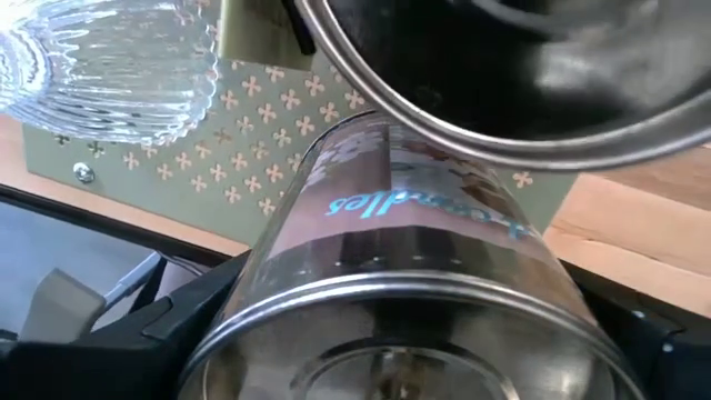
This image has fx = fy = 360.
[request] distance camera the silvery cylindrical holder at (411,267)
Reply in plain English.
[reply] The silvery cylindrical holder at (411,267) sits 0.057 metres from the camera.
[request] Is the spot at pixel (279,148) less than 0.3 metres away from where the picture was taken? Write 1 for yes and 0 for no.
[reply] 1
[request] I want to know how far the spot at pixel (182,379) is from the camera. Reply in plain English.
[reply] From where the picture was taken, the spot at pixel (182,379) is about 0.062 metres away.
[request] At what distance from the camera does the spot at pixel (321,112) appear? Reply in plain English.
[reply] In camera coordinates, the spot at pixel (321,112) has a depth of 0.142 metres.
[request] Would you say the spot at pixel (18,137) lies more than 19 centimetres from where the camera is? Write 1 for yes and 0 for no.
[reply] 1
